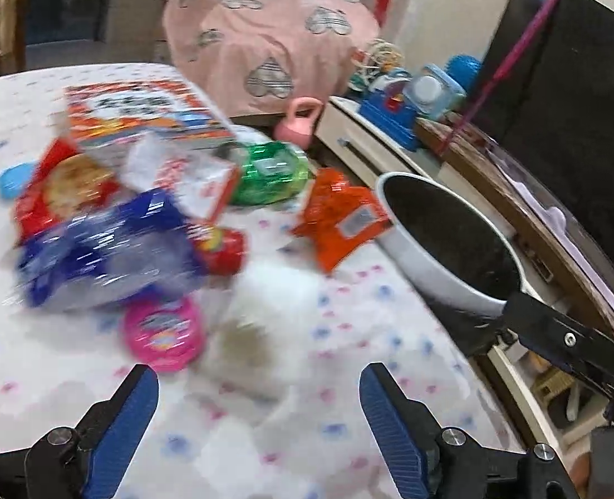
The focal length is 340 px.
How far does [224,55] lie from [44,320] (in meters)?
1.30

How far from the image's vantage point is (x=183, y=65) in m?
1.32

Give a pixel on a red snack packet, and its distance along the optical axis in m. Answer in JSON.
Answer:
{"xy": [61, 185], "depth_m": 0.175}

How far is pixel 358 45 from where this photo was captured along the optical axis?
4.325 ft

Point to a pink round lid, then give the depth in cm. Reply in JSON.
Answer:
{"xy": [163, 329], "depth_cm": 16.8}

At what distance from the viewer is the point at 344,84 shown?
4.716ft

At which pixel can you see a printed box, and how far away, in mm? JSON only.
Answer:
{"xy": [144, 114], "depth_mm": 309}

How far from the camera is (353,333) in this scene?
23.2 cm

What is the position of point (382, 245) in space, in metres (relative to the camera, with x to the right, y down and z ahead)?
(0.070, -0.004, 0.311)

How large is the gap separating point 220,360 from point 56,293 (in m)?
0.10

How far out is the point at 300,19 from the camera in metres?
1.30

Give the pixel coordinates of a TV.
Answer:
(606,81)

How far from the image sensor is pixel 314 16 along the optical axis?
4.207 feet

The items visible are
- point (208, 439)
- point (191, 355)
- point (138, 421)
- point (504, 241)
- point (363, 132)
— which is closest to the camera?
point (138, 421)

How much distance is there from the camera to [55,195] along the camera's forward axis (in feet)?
0.57

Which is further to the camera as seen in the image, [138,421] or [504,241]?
[504,241]

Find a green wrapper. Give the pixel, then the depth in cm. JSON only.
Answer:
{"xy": [270, 171], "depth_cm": 30.4}

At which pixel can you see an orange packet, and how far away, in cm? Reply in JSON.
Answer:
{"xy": [338, 225], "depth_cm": 26.3}

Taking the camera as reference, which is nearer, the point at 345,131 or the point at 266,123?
the point at 345,131

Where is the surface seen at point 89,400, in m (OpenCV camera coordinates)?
(-0.107, 0.075, 0.134)

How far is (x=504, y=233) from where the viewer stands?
3.015ft

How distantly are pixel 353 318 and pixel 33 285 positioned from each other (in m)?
0.21

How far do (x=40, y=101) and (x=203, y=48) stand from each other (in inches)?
43.28
